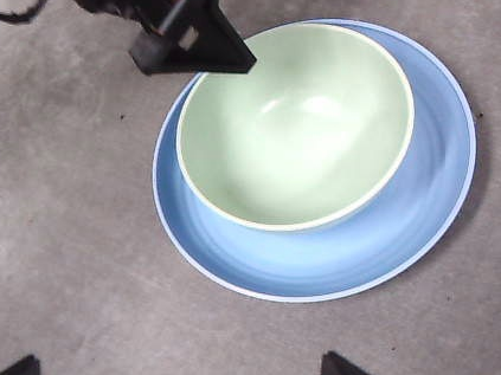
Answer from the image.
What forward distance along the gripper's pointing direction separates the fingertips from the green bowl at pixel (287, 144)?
0.265 meters
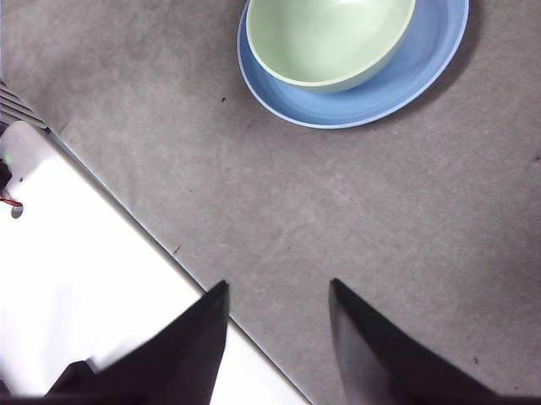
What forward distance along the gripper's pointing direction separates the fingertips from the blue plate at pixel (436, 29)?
0.238 meters
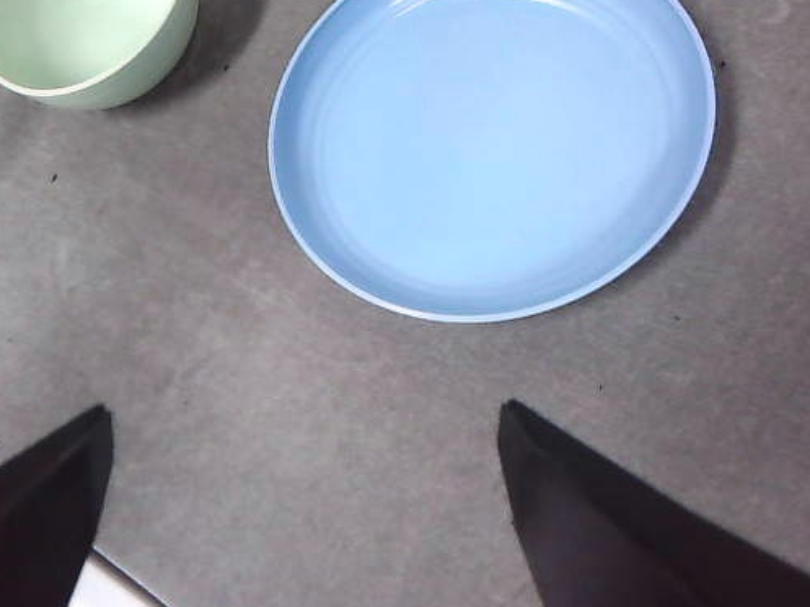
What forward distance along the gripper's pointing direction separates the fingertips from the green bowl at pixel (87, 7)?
0.380 meters
